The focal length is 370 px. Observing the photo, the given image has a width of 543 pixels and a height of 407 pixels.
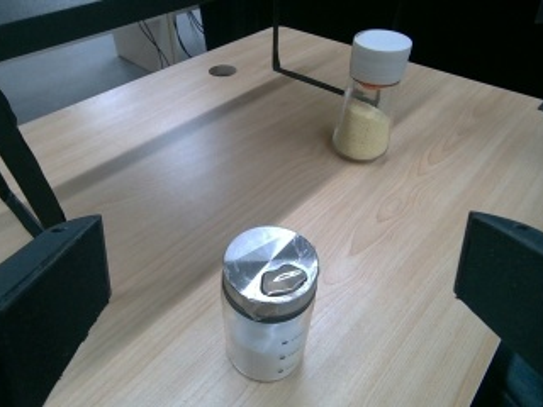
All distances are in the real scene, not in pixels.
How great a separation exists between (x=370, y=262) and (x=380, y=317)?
7.4cm

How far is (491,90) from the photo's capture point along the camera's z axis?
0.782 metres

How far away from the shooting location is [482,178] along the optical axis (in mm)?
557

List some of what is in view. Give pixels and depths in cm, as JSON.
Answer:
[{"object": "white-lidded jar", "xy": [370, 94], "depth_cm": 49.7}, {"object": "silver lid", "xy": [270, 302], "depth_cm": 24.6}]

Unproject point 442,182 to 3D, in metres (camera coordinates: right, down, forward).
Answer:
(0.243, -0.030, 0.549)

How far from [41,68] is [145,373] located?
2632 mm

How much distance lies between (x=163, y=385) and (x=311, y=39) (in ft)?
3.039

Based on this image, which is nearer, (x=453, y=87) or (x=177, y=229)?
(x=177, y=229)

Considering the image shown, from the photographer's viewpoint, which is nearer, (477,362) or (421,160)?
(477,362)

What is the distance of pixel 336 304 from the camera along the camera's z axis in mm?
389

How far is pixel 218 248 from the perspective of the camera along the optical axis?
43.5 cm

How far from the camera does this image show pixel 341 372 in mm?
333

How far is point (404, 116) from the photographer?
2.269ft

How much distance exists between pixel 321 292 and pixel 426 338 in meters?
0.108

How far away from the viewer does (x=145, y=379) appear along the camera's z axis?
1.030 feet

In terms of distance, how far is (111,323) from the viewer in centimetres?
35.0

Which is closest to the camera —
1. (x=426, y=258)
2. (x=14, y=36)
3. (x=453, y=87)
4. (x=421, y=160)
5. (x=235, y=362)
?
(x=14, y=36)

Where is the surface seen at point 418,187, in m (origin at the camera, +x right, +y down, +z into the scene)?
(0.206, -0.023, 0.538)
